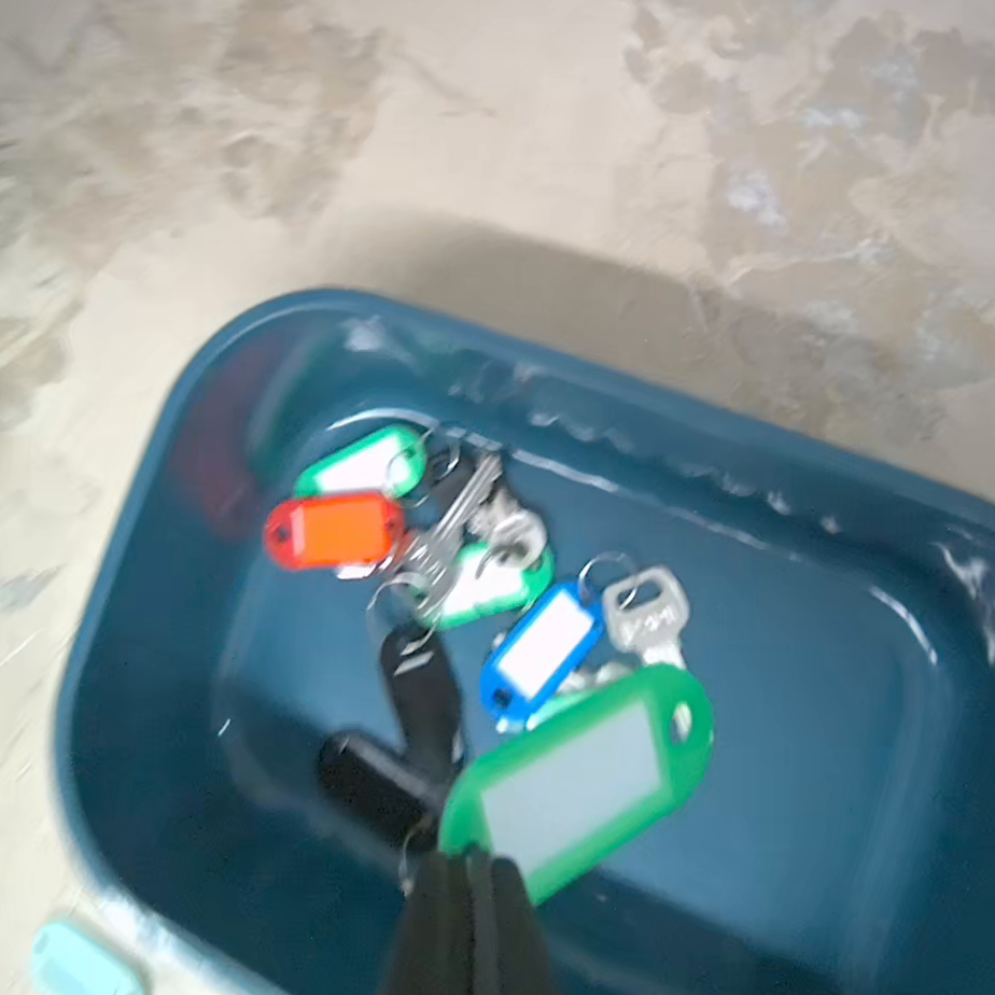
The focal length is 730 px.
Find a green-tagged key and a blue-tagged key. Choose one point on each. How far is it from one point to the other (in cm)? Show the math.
Green-tagged key: pixel (383, 463), depth ≈ 24.9 cm
Blue-tagged key: pixel (556, 634), depth ≈ 23.4 cm
Difference across the image ≈ 7.7 cm
Depth difference = 24.9 − 23.4 = 1.5 cm
Straight-line distance = √(difference across the image² + depth difference²) = √(7.7² + 1.5²) = 7.8 cm
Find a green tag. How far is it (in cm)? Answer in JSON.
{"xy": [533, 790], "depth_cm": 9.1}
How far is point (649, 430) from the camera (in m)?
0.19
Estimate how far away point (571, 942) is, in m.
0.23
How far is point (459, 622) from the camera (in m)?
0.24
